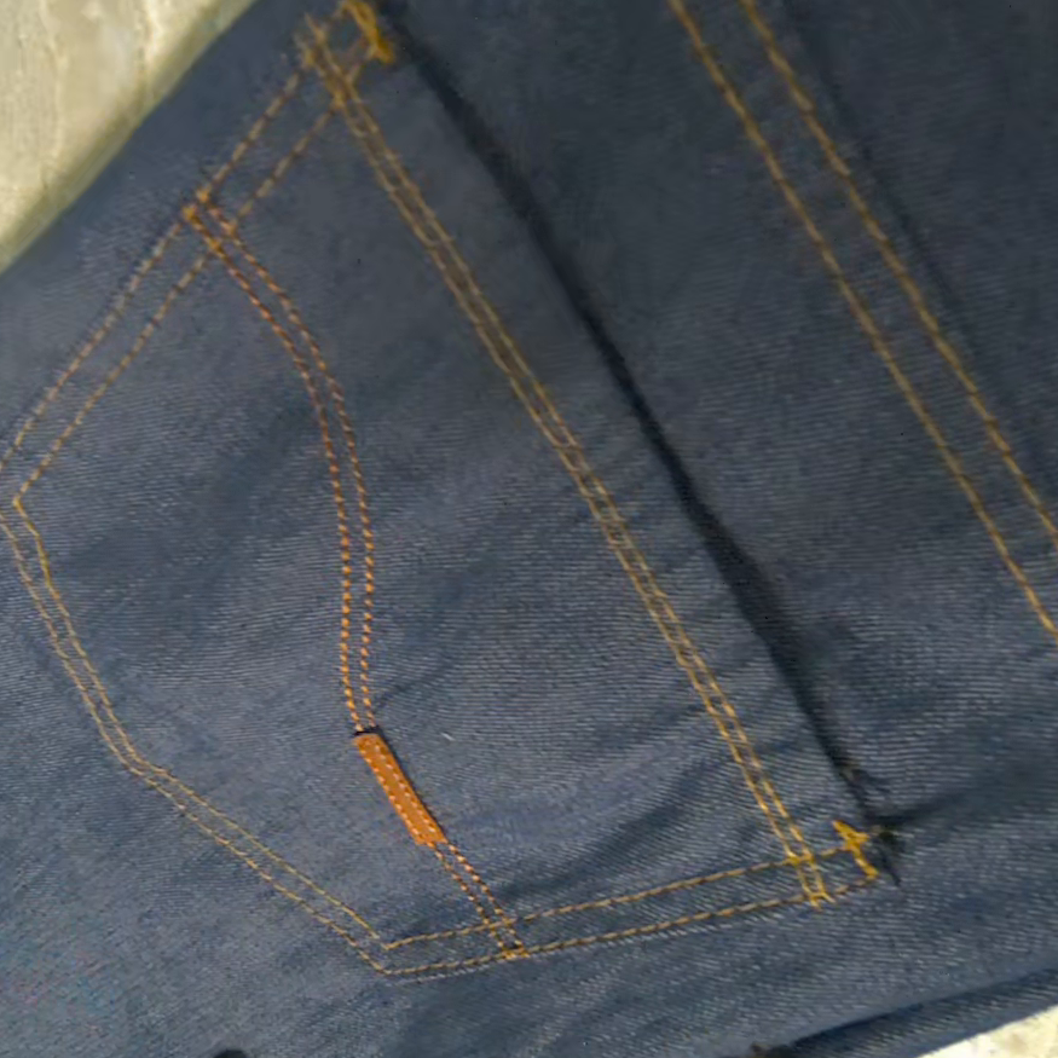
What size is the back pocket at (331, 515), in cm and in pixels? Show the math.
Physical size ≈ 16.2 cm
Endpoints: (165, 231), (584, 946)
Size in the image = √((584 − 165)² + (946 − 231)²) = 829 px
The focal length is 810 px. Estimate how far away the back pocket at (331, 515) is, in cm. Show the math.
Depth = focal length × physical size ÷ size in the image = 810 × 16.2 ÷ 829 = 15.8 cm
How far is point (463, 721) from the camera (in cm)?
17.3
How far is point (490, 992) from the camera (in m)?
0.193
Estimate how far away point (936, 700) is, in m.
0.141
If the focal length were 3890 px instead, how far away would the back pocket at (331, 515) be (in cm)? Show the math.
Depth = focal length × physical size ÷ size in the image = 3890 × 16.2 ÷ 829 = 76.0 cm
